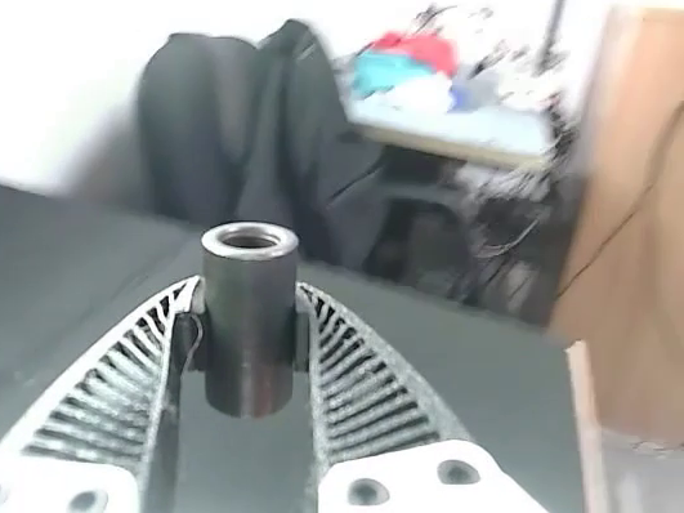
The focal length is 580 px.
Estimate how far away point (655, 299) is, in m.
1.00
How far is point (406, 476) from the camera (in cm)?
7.7
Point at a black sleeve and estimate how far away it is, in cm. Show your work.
Pixel: (247, 334)
Endpoints: (246, 417), (250, 222)
Size in the image = sqrt((250 - 246)**2 + (417 - 222)**2) = 195 px
Real size ~ 4.2 cm
Distance = focal length * real size / size in the image = 580 * 4.2 / 195 = 12.5 cm
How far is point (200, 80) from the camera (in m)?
0.73
